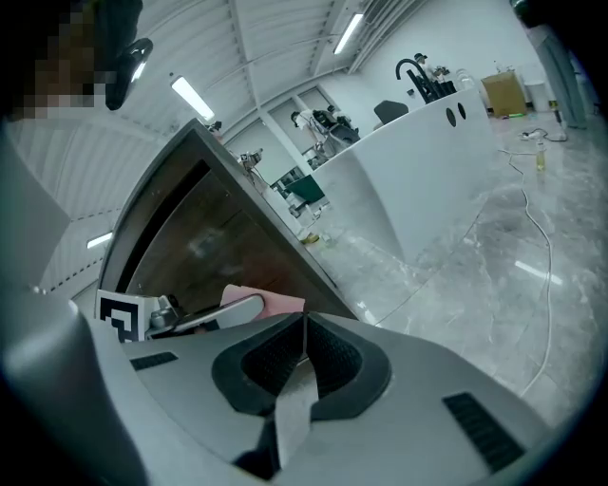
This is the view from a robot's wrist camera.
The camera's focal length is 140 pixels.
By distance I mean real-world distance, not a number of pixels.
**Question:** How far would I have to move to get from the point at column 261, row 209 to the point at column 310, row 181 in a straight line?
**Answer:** 111.1 in

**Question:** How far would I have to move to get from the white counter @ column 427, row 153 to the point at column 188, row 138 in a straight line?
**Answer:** 30.7 in

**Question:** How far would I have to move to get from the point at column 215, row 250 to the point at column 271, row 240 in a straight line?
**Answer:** 3.7 in

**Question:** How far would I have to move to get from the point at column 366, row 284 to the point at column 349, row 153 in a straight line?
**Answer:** 22.7 in

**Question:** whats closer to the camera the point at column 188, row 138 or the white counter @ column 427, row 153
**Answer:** The point at column 188, row 138

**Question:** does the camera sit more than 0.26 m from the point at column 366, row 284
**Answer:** Yes

